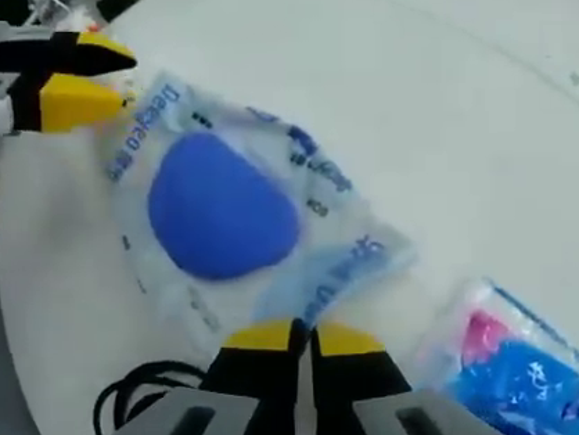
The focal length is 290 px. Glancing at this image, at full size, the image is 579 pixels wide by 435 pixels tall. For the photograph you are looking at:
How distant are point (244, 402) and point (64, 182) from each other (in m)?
0.301

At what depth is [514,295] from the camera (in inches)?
4.68

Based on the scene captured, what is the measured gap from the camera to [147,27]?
347mm

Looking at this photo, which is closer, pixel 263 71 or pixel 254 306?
pixel 254 306

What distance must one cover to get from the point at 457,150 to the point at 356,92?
0.083 metres

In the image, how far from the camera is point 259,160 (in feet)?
0.570

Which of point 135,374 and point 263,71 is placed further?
point 263,71

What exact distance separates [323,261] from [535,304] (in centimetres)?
12.3

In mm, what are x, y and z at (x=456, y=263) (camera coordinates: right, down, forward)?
(87, 26, 135)

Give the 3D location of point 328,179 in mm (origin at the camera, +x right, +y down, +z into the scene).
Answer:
(21, -21, 157)

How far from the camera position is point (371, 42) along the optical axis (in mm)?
213

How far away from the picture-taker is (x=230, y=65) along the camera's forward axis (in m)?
0.239

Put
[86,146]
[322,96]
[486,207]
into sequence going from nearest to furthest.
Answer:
[486,207], [322,96], [86,146]

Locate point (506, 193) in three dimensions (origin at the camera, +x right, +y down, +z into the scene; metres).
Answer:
(0.129, -0.012, 0.140)

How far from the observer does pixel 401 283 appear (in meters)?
0.140

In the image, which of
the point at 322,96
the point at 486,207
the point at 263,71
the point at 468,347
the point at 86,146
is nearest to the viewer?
the point at 468,347

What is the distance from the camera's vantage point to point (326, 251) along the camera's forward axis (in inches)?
5.68

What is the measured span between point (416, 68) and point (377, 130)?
0.074 meters

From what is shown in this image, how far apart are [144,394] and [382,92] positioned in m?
0.260

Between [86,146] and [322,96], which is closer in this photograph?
[322,96]

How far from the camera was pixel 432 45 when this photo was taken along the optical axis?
0.198 metres

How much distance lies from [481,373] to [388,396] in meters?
0.094

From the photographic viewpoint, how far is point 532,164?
0.141m
